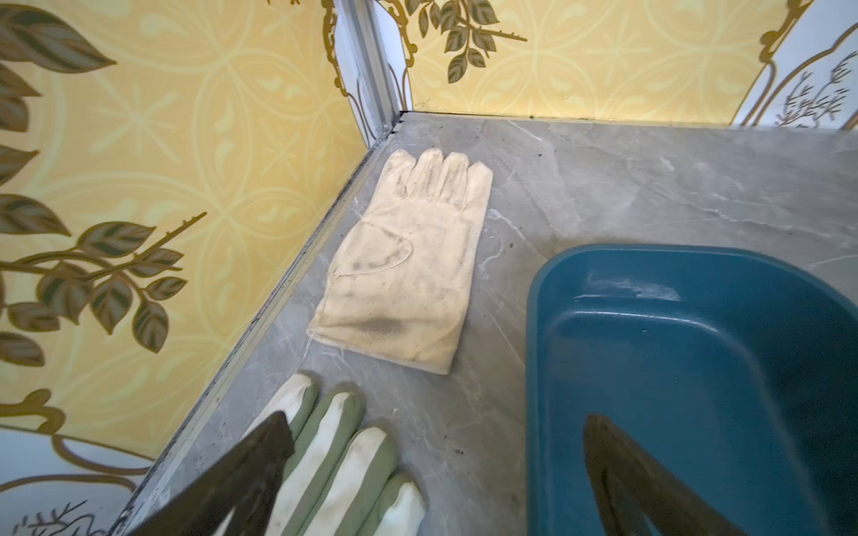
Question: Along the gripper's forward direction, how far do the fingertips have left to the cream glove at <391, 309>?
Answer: Looks like 15.6 centimeters.

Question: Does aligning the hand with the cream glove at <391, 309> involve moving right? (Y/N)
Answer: N

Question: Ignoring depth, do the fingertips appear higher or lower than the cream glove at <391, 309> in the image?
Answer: In the image, the fingertips appear lower than the cream glove at <391, 309>.

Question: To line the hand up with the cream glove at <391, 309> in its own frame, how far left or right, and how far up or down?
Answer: Move the gripper 3.5 centimeters to the left and 6.9 centimeters down.

